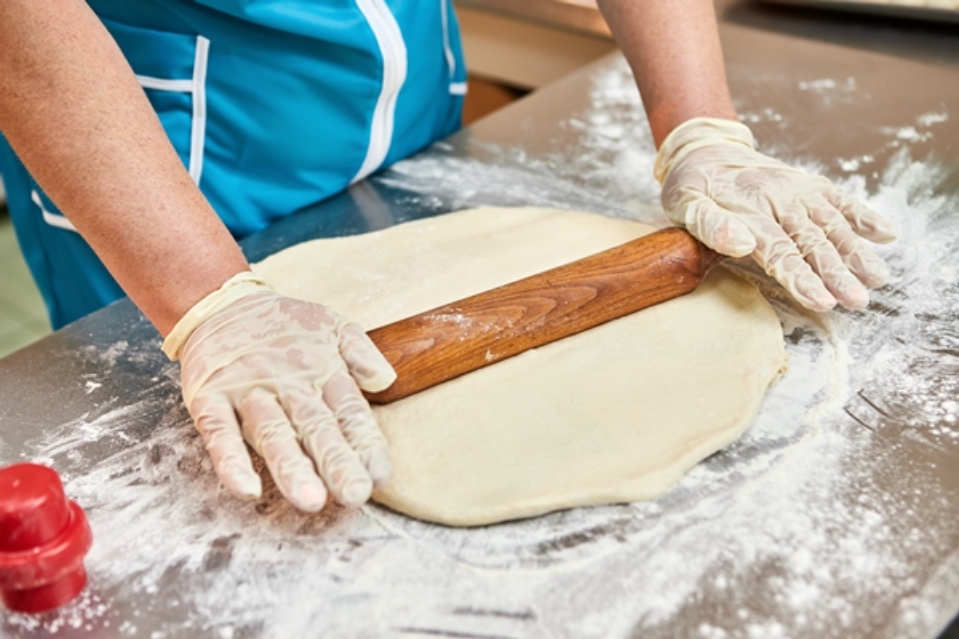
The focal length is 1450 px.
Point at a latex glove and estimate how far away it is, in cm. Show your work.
Pixel: (771, 214)
Opposite edges: (662, 144), (883, 281)
Size in pixels = √((883 - 662)² + (281 - 144)²) = 260 px
Actual size ≈ 20.5 cm
Depth = focal length · actual size / size in pixels = 1450 · 20.5 / 260 = 114.3 cm
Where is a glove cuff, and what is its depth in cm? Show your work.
Pixel: (210, 309)
Opposite edges: (163, 347), (256, 275)
Size in pixels = √((256 - 163)² + (347 - 275)²) = 118 px
Actual size ≈ 8.4 cm
Depth = focal length · actual size / size in pixels = 1450 · 8.4 / 118 = 103.2 cm
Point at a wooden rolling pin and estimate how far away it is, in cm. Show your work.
Pixel: (539, 309)
Opposite edges: (366, 395), (712, 251)
Size in pixels = √((712 - 366)² + (395 - 251)²) = 375 px
Actual size ≈ 27.9 cm
Depth = focal length · actual size / size in pixels = 1450 · 27.9 / 375 = 107.9 cm
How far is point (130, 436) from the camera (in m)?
1.058
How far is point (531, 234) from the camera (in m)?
1.239
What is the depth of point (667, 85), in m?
1.276
